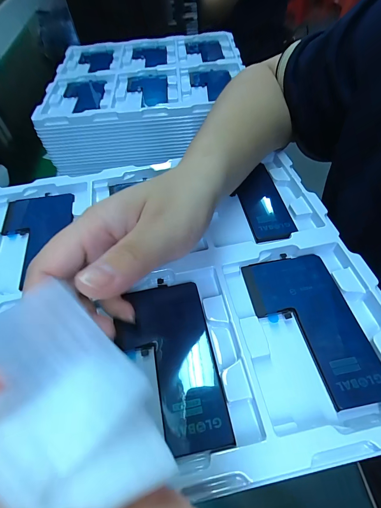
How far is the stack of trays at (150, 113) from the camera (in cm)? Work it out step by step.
Edges: (32, 115), (218, 96)
Real size: about 34.3 cm
Apparent size = sqrt((218 - 32)^2 + (115 - 96)^2) = 187 px
Focal length: about 280 px
Depth = focal length * real size / apparent size = 280 * 34.3 / 187 = 51.4 cm
